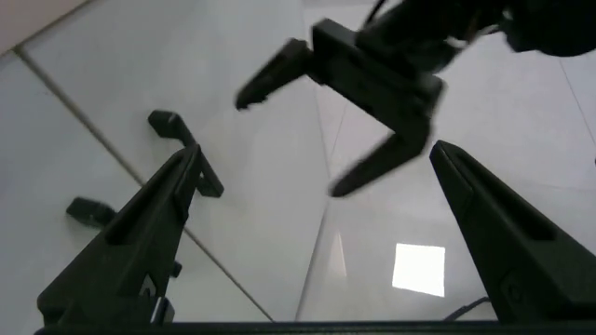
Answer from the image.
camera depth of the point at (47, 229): 19.2 centimeters.
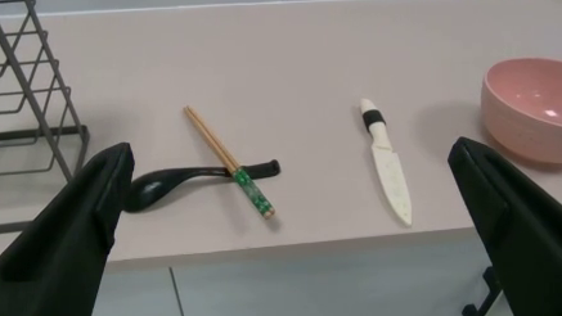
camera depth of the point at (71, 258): 8.4 centimeters.
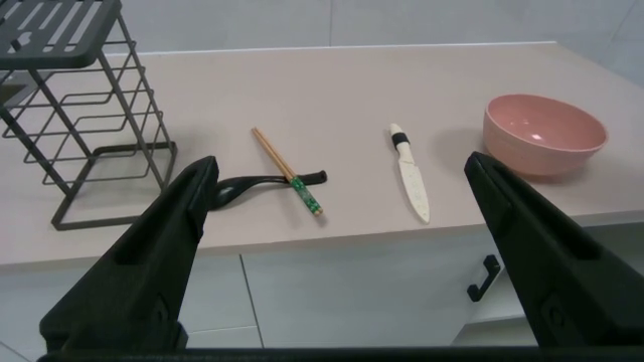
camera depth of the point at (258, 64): 75.4 centimeters.
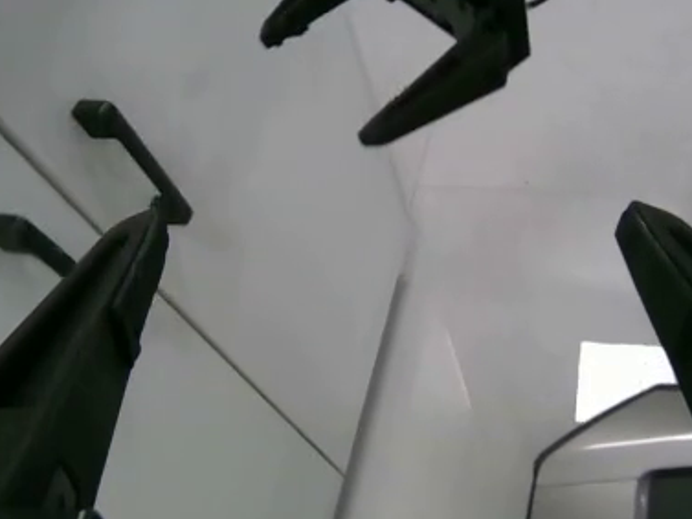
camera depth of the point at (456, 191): 107.5 centimeters.
